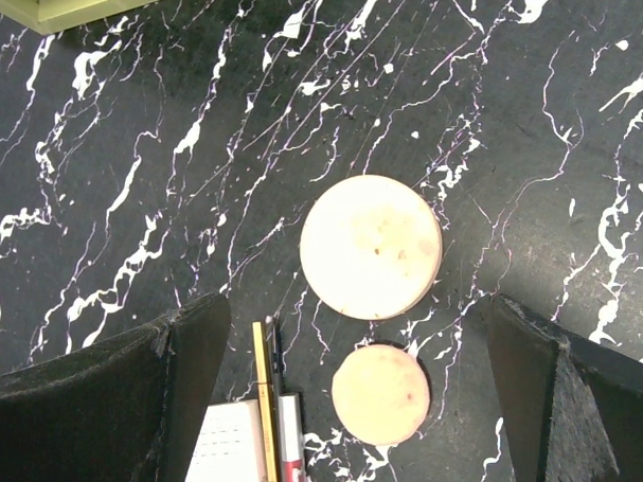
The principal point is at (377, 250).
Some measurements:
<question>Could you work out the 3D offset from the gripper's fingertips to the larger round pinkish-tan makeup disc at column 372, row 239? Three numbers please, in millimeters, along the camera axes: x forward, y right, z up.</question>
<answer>(128, 5, 24)</answer>
